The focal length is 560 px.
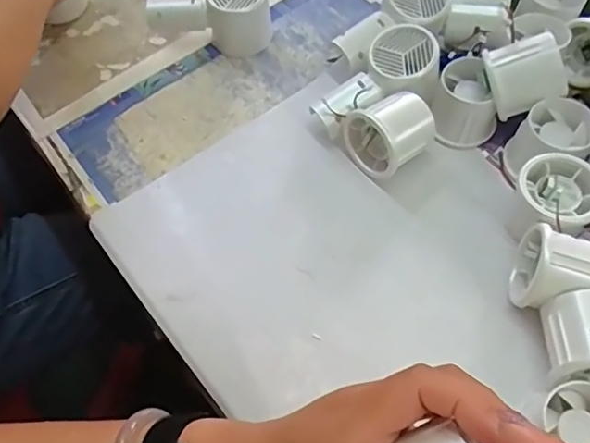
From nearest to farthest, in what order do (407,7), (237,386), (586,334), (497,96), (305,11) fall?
1. (586,334)
2. (237,386)
3. (497,96)
4. (407,7)
5. (305,11)

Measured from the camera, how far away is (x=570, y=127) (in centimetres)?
43.1

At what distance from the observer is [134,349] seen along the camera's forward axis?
93.7cm

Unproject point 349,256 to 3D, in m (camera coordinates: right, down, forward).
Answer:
(0.041, 0.027, 0.421)

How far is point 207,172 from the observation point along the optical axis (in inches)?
18.59

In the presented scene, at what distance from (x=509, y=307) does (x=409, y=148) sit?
0.456ft

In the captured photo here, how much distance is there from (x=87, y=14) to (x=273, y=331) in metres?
0.415

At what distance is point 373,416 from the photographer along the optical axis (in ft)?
0.777

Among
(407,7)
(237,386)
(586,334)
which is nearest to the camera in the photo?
(586,334)

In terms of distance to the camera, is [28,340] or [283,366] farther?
[28,340]

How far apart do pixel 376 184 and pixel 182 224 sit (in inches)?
6.34

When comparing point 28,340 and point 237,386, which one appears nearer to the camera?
point 237,386

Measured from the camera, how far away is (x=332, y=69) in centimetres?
52.1

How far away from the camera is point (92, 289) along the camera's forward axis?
2.169 ft

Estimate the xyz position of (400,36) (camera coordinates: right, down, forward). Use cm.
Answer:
(8.8, -15.4, 46.6)

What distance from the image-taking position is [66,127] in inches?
19.88

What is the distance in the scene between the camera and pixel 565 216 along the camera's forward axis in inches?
14.82

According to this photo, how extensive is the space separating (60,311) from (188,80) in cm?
31.0

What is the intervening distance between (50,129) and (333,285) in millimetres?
298

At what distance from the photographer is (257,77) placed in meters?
0.531

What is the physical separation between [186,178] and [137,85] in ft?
0.403

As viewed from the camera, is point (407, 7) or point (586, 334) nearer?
point (586, 334)

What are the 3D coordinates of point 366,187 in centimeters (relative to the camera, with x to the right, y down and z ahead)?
(5.8, -2.8, 45.3)
